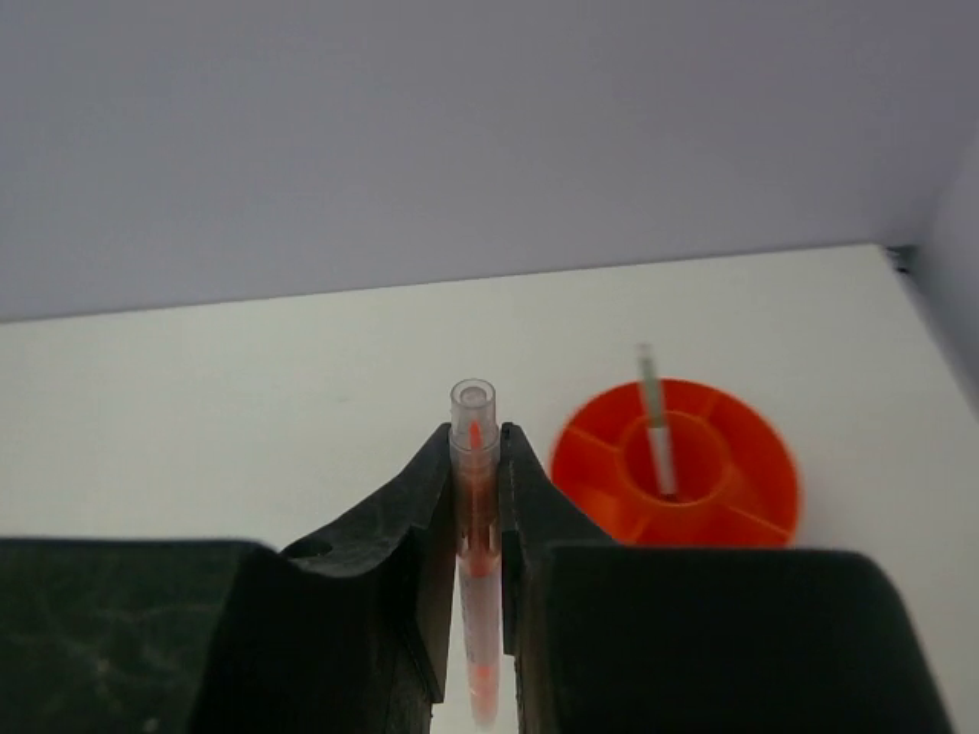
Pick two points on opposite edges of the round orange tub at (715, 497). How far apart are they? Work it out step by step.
Actual size ≈ 14.5 cm
Edges: (553, 459), (791, 464)
Size in the image = √((791 − 553)² + (464 − 459)²) = 238 px
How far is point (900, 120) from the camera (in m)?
0.488
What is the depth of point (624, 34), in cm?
44.1
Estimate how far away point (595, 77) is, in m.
0.466
